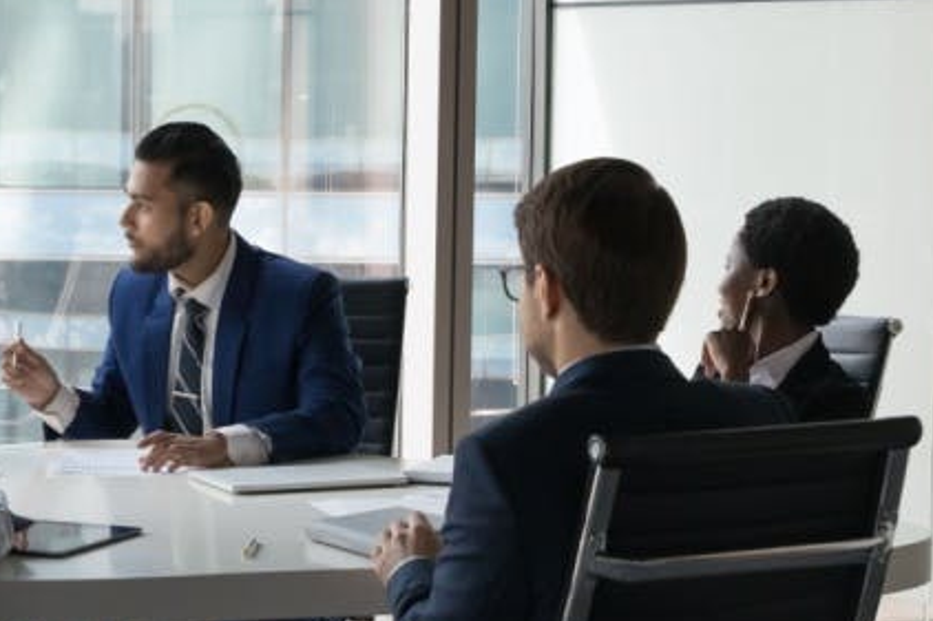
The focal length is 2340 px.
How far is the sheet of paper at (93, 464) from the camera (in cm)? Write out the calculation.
Endpoints: (53, 461), (140, 463)
Actual size ≈ 15.0 cm
Apparent size = √((140 - 53)² + (463 - 461)²) = 87 px
Depth = focal length × actual size / apparent size = 2340 × 15.0 / 87 = 403.4 cm
